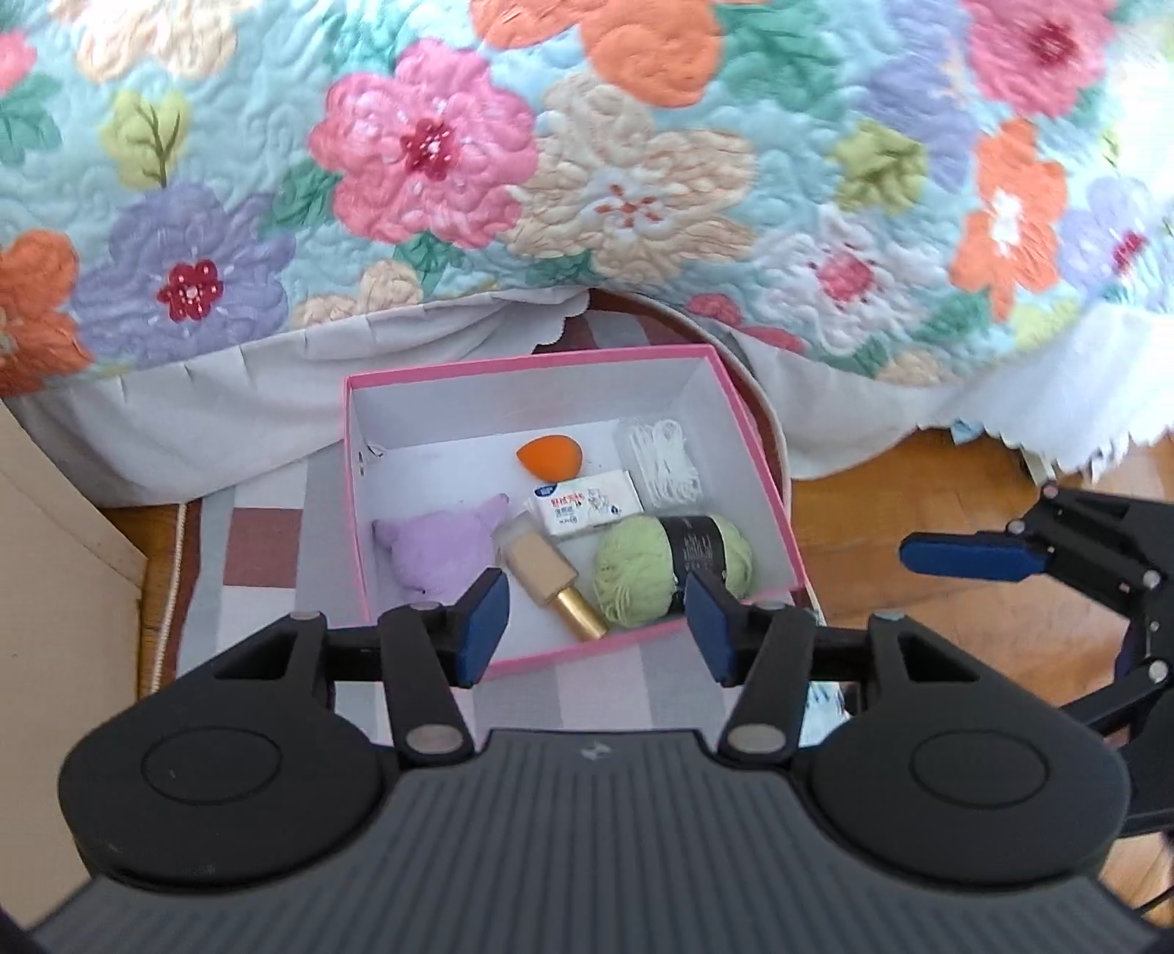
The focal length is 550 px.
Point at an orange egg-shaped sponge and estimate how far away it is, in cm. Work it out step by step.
Location: (552, 459)
Opposite edges: (522, 465), (582, 452)
Span in pixels = sqrt((582 - 522)^2 + (465 - 452)^2) = 61 px
True span ≈ 5.0 cm
Depth = focal length * true span / span in pixels = 550 * 5.0 / 61 = 45.1 cm
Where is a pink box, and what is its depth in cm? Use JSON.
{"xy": [434, 435], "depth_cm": 44.8}
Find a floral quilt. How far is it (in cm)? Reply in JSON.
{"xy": [899, 190], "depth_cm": 26.9}
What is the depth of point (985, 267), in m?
0.313
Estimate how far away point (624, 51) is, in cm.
21.9
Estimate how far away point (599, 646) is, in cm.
32.4
